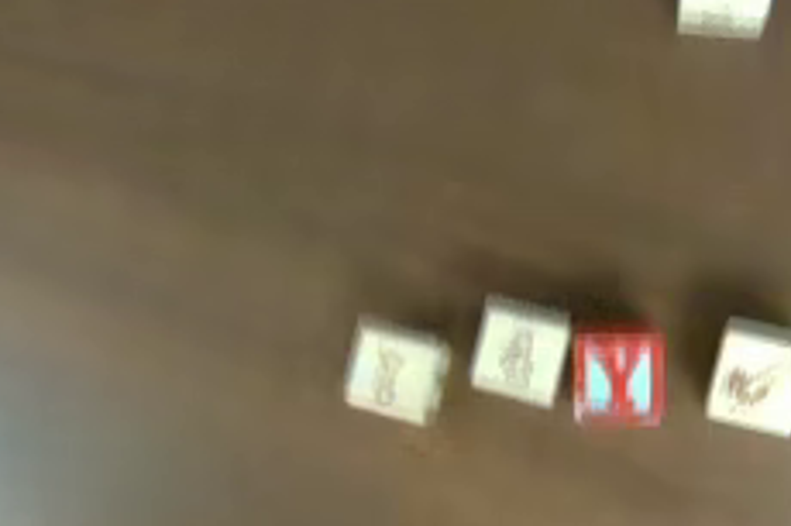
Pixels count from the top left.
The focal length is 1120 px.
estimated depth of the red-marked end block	39 cm
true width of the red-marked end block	3 cm
